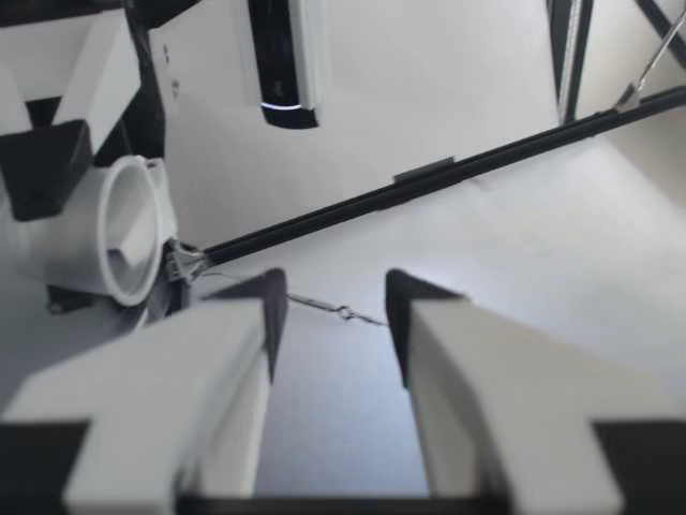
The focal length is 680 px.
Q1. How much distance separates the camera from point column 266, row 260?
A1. Approx. 0.819 m.

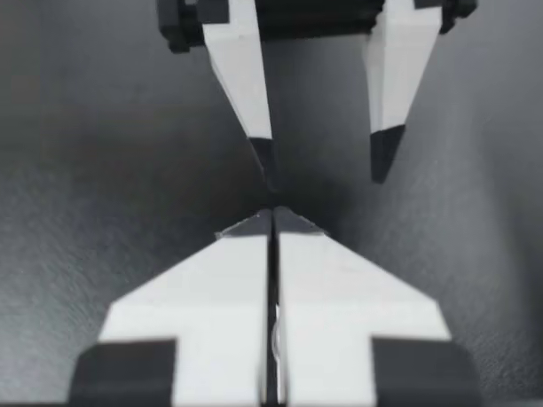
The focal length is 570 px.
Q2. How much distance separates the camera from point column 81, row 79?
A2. Approx. 0.393 m.

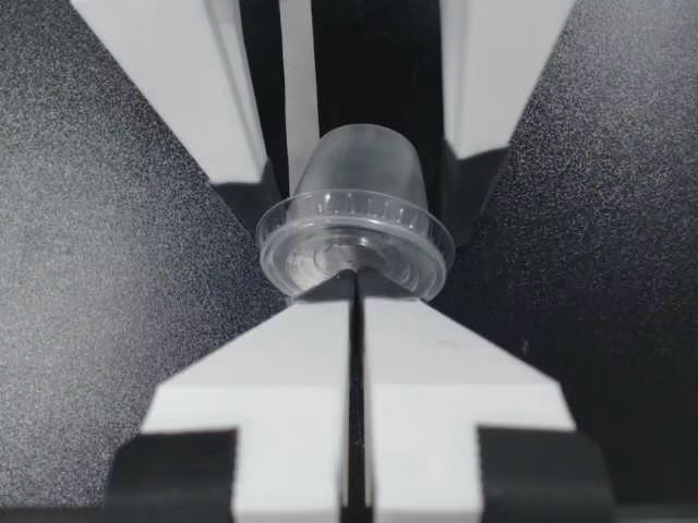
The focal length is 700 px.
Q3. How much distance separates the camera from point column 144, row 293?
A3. Approx. 0.185 m.

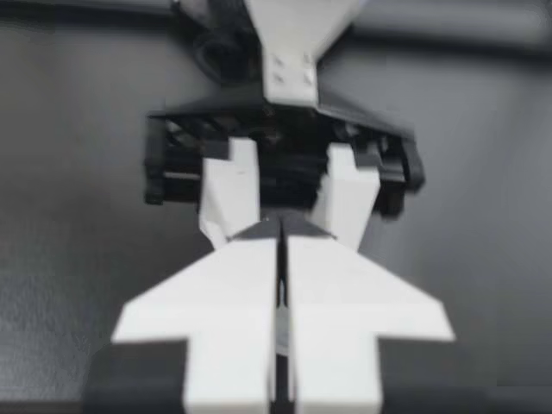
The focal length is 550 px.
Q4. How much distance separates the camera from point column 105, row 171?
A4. Approx. 0.416 m.

